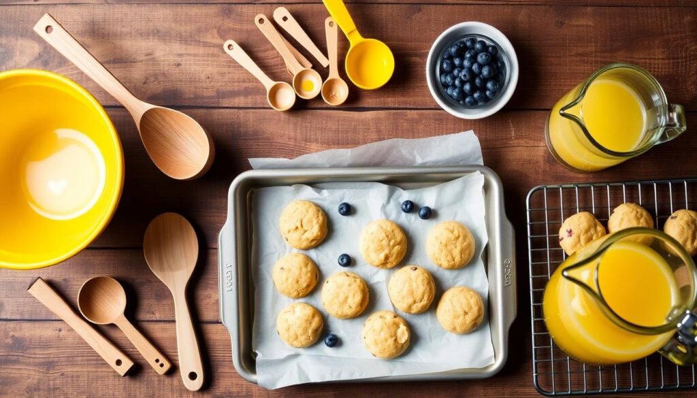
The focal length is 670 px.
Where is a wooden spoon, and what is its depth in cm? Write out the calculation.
Position in the image: (151, 120)
Endpoints: (39, 20), (207, 170)
Size in the image = sqrt((207 - 39)**2 + (170 - 20)**2) = 225 px
Real size ~ 25.3 cm
Depth = focal length * real size / size in the image = 670 * 25.3 / 225 = 75.3 cm
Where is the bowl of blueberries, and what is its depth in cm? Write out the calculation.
Position in the image: (472, 70)
Endpoints: (468, 118), (475, 22)
Size in the image = sqrt((475 - 468)**2 + (118 - 22)**2) = 96 px
Real size ~ 10.8 cm
Depth = focal length * real size / size in the image = 670 * 10.8 / 96 = 75.4 cm
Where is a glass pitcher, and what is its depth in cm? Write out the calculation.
Position in the image: (612, 119)
Endpoints: (546, 141), (678, 105)
Size in the image = sqrt((678 - 546)**2 + (141 - 105)**2) = 137 px
Real size ~ 14.9 cm
Depth = focal length * real size / size in the image = 670 * 14.9 / 137 = 72.9 cm
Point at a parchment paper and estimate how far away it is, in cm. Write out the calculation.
Position in the image: (346, 240)
Endpoints: (278, 387), (472, 134)
Size in the image = sqrt((472 - 278)**2 + (387 - 134)**2) = 319 px
Real size ~ 36.1 cm
Depth = focal length * real size / size in the image = 670 * 36.1 / 319 = 75.8 cm
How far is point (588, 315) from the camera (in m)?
0.645
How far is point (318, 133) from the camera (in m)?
0.781
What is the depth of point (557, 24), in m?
0.791
